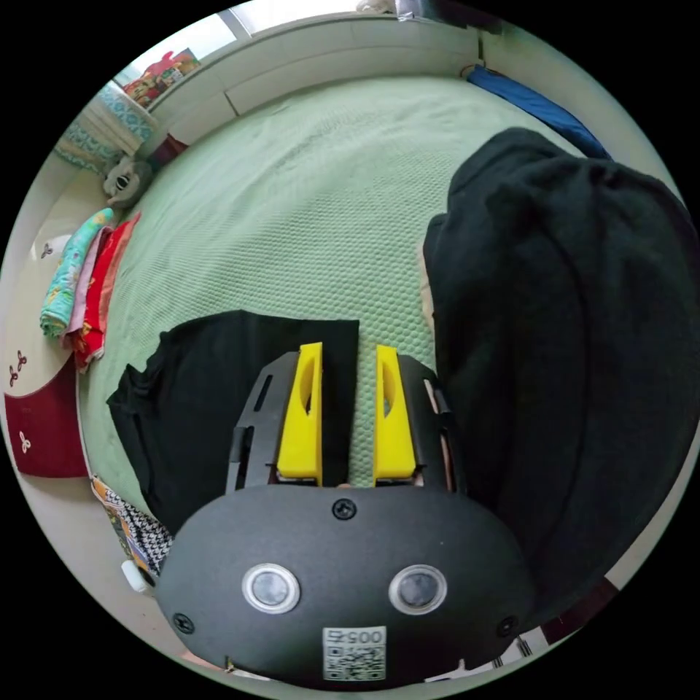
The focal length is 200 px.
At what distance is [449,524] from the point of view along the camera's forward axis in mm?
39

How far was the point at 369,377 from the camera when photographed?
17.8 cm

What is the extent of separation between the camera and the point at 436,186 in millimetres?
187

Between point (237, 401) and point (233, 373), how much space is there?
0.102ft

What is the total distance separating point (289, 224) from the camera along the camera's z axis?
0.22 metres

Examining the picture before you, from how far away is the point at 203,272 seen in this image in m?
0.24

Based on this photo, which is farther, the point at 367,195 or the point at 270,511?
the point at 367,195

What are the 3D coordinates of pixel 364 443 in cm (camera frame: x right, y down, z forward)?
(1.1, 8.1, 17.3)

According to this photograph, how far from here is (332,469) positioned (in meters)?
0.17

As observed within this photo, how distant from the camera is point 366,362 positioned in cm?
18.0

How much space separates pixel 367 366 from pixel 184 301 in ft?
0.97

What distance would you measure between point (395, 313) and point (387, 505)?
158 mm

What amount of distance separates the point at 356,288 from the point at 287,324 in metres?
0.08

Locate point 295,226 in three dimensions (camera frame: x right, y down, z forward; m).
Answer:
(-0.071, -0.158, 0.218)

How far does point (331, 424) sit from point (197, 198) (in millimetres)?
554

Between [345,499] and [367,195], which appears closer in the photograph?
[345,499]

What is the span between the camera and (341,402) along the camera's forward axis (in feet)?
0.58

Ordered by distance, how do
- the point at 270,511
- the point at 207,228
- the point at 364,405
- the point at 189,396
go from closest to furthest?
the point at 270,511, the point at 364,405, the point at 189,396, the point at 207,228

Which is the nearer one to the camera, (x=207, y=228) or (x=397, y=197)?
(x=397, y=197)

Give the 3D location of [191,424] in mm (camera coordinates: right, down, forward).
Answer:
(-212, 93, 207)

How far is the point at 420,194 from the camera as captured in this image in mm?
190

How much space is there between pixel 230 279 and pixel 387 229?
0.20 meters

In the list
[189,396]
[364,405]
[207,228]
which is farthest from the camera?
[207,228]
